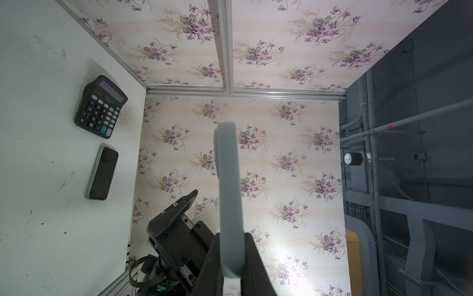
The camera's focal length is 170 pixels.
**Question:** If only the right half of the picture were kept, would the phone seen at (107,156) be cropped out?
1. no
2. yes
**Answer:** 2

**Question:** If you cut the photo in half but wanted to keep the black calculator, which half would you keep, left or right?
1. right
2. left
**Answer:** 2

**Question:** If objects were handed over in order from the top of the image to the bottom, which of the black calculator or the phone would be handed over first?
1. the black calculator
2. the phone
**Answer:** 1

